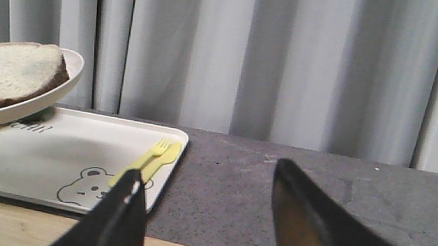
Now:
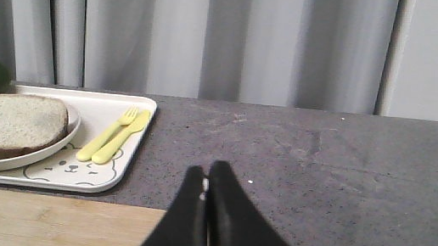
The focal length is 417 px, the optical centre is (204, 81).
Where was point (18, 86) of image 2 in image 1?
[56, 107]
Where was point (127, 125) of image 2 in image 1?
[159, 155]
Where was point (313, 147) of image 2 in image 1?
[345, 196]
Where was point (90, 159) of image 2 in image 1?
hidden
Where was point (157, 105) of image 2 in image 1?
[189, 138]
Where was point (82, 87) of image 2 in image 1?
[117, 114]
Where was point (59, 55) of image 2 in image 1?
[99, 81]
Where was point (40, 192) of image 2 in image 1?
[71, 215]
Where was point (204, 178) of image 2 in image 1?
on the gripper
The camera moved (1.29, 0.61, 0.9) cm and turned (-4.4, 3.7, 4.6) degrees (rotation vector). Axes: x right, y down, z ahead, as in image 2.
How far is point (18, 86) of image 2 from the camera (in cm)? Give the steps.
In image 1: (56, 107)
Lens distortion: small
Corrected for the turn = (56, 107) rotated by (4.4, -3.7, -4.6) degrees = (27, 88)
Shift in x = 27 - 18 = 9 px, too small to triangulate
Estimated depth ≈ 74.8 cm
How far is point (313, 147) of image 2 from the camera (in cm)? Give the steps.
In image 1: (345, 196)
Lens distortion: small
Corrected for the turn = (345, 196) rotated by (4.4, -3.7, -4.6) degrees = (321, 150)
Shift in x = 321 - 313 = 8 px, too small to triangulate
Estimated depth ≈ 63.6 cm
